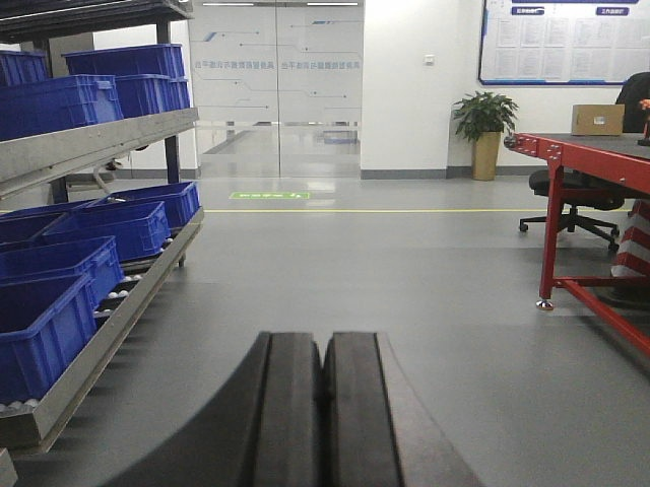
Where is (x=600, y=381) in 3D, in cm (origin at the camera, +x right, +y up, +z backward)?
(98.8, -55.8, -175.1)

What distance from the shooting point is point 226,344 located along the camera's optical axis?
6.564 feet

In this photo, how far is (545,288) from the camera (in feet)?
7.593

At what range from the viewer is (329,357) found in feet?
0.345

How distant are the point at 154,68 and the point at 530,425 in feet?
6.660

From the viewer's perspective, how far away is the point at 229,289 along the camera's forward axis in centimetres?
253.4

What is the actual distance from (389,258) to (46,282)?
2.013 m

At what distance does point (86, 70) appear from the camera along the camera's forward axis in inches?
88.77

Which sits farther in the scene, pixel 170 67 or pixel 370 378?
pixel 170 67

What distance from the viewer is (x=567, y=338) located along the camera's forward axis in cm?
204.7

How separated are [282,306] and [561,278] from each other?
50.71 inches

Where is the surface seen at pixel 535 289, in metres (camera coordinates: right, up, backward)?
(1.103, -0.341, -2.533)

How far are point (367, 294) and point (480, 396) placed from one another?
0.883 metres

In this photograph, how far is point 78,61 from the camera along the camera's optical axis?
2.240 meters

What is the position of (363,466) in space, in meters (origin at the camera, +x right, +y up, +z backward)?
(0.007, -0.037, -0.076)

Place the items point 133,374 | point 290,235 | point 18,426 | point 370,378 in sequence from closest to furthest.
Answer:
point 370,378 < point 18,426 < point 133,374 < point 290,235

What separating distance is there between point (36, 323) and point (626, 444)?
158.9 cm

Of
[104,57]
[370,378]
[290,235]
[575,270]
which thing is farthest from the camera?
[290,235]

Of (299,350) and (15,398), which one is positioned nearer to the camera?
(299,350)

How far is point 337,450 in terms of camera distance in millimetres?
79

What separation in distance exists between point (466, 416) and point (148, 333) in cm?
129.5

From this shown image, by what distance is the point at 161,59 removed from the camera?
2.231 metres

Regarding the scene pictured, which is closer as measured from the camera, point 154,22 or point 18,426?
point 18,426
